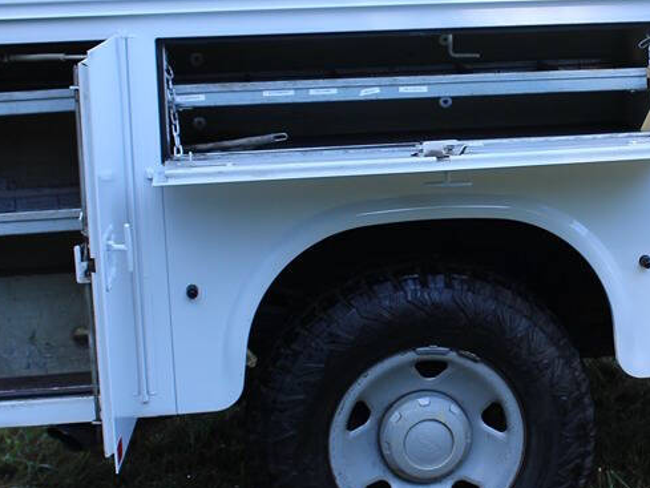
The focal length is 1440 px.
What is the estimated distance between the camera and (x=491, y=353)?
376 cm

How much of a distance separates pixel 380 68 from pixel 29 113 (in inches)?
40.6

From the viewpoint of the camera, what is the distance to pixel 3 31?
350cm

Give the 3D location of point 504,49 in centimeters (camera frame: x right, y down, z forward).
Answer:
(54, -59, 429)

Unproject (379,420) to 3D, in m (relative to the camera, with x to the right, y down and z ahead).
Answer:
(0.15, 0.47, 3.86)

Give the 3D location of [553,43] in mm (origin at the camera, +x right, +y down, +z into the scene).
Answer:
(684, -603, 4251)

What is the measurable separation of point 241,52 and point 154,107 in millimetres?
600

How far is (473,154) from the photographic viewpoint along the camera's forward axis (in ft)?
11.6

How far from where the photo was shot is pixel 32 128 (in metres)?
4.04

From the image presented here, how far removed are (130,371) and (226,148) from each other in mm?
641

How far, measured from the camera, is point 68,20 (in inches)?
139

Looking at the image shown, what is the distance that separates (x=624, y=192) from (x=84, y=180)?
55.0 inches

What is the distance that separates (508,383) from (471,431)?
180 millimetres

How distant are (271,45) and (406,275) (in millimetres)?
798

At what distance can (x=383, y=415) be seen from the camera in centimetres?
386

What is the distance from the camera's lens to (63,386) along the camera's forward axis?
12.4 ft

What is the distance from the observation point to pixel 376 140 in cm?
423

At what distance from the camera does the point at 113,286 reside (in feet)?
11.4
